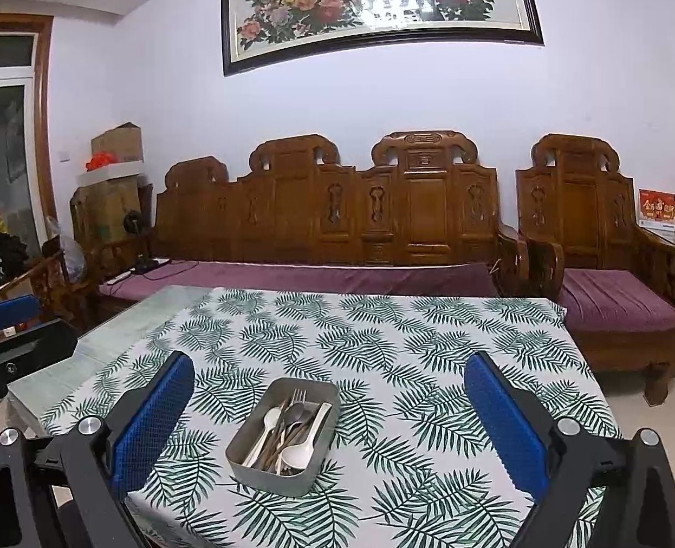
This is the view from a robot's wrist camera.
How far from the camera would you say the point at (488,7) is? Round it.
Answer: 1.2 m or so.
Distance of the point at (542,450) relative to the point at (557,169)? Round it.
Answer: I'd say 1.7 m.
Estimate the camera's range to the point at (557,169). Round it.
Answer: 1.3 m.
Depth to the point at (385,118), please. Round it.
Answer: It's 1.5 m away.
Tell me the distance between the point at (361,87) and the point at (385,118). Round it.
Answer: I get 0.2 m.
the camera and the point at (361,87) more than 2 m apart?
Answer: no
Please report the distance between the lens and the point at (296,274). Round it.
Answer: About 1.6 m from the camera.
